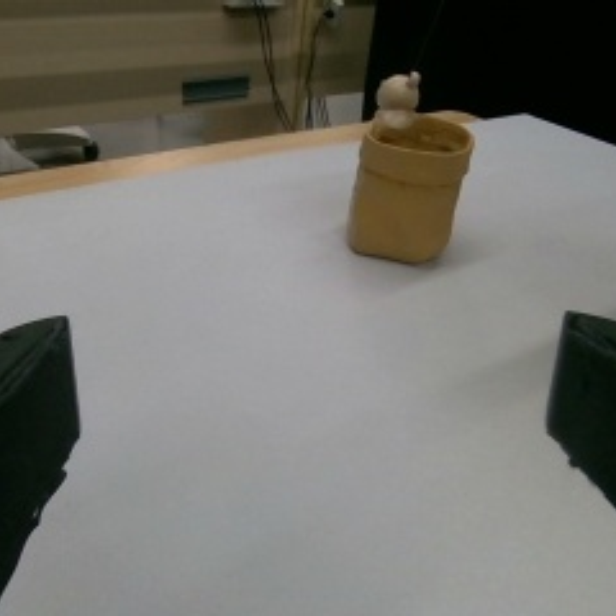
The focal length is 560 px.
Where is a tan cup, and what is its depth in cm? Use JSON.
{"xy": [417, 160], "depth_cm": 31.5}
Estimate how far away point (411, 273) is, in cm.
35.3
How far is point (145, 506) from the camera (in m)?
0.207
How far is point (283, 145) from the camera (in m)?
0.588
